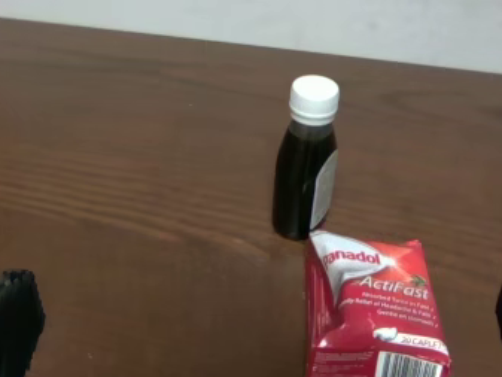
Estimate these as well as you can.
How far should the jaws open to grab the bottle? about 0.037 m
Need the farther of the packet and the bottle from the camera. the bottle
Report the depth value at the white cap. about 0.294 m
